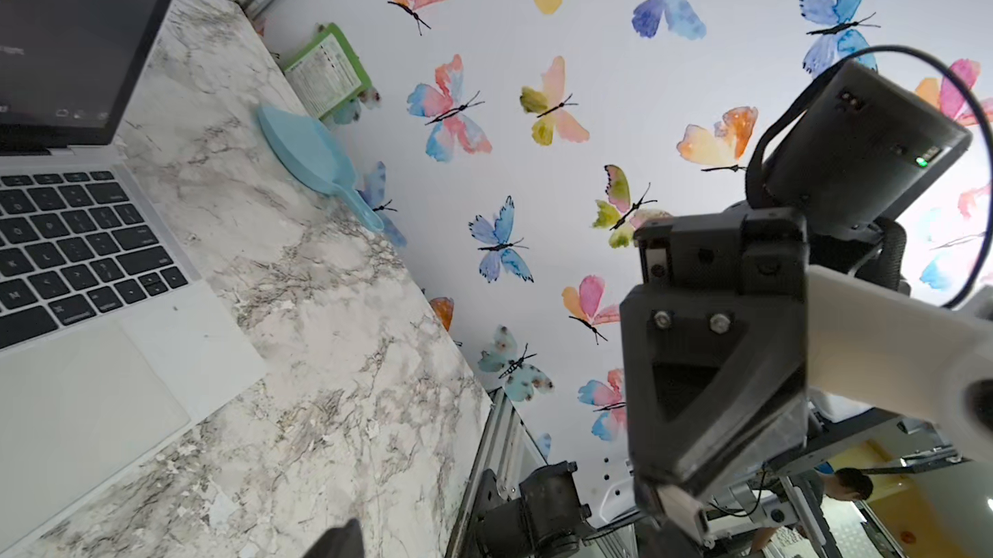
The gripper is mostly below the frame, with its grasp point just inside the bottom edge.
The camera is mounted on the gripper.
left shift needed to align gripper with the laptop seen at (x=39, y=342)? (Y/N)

Y.

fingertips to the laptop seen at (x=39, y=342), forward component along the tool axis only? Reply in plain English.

Still 6.7 inches.

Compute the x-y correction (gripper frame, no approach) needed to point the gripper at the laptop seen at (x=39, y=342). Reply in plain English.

Go 10.9 inches left and 2.5 inches down.

